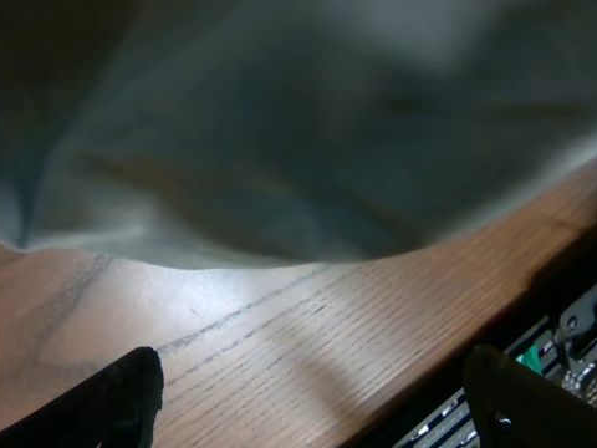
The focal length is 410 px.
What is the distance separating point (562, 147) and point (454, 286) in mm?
103

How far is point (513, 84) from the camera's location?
20.5 centimetres

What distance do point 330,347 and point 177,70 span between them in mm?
165

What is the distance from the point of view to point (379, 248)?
0.22 metres

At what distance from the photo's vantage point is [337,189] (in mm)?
197

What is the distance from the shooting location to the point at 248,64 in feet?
0.55

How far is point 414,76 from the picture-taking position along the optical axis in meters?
0.20

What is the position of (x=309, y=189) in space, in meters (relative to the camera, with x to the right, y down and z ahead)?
(0.005, -0.016, 0.194)

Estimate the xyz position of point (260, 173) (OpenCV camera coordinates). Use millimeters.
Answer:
(-17, -23, 185)

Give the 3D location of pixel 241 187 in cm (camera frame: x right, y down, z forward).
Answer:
(-2.5, -1.6, 18.3)

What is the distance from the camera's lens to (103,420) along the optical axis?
0.235ft

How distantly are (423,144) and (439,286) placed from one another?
96 millimetres

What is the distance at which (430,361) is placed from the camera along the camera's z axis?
0.27 meters

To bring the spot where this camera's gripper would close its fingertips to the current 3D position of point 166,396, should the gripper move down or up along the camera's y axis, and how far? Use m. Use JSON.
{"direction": "down", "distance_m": 0.053}

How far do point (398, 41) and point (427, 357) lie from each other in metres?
0.20

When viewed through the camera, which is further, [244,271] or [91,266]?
[244,271]

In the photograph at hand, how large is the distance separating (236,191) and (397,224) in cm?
8.7

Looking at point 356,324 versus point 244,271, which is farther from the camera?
point 356,324

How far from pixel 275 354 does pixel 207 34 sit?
0.16m

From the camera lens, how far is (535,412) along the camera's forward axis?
0.07m

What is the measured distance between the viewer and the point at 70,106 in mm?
153

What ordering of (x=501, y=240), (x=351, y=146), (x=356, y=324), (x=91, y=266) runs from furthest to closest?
(x=501, y=240) > (x=356, y=324) > (x=351, y=146) > (x=91, y=266)

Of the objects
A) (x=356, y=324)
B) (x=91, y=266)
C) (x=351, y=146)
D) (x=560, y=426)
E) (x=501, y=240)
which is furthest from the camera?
(x=501, y=240)

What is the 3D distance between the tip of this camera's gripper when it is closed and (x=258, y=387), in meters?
0.14

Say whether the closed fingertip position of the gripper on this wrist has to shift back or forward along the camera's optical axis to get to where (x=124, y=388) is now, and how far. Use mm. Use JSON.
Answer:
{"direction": "back", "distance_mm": 17}

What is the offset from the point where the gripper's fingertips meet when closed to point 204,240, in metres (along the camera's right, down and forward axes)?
(-0.045, -0.026, 0.088)

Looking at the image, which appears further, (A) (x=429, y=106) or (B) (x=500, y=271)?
(B) (x=500, y=271)
